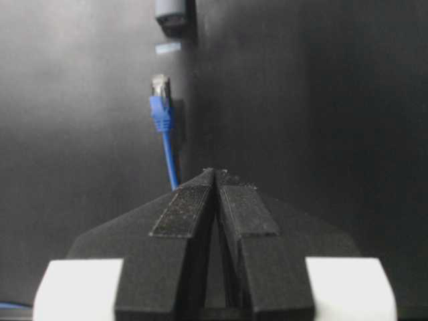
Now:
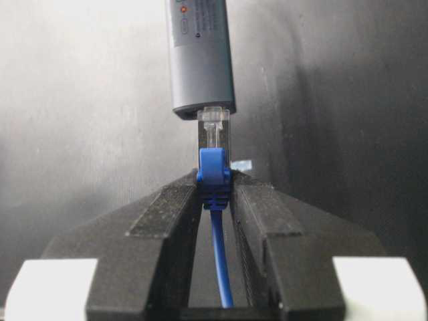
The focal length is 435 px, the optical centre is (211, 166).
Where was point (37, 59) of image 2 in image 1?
out of view
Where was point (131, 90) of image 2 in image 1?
out of view
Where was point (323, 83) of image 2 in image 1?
out of view
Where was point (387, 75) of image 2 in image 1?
out of view
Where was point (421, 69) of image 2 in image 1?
out of view
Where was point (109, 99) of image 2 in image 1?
out of view
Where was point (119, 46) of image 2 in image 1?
out of view
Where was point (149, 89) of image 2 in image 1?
out of view
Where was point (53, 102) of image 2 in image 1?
out of view
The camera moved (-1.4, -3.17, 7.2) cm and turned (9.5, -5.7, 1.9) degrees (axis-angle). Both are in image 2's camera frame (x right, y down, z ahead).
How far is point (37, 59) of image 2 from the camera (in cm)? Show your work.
Same point in image 1: out of view, so can't triangulate
Depth by eye ≈ 22.8 cm
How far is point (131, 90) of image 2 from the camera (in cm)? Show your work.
Same point in image 1: out of view, so can't triangulate
Depth by eye ≈ 21.5 cm
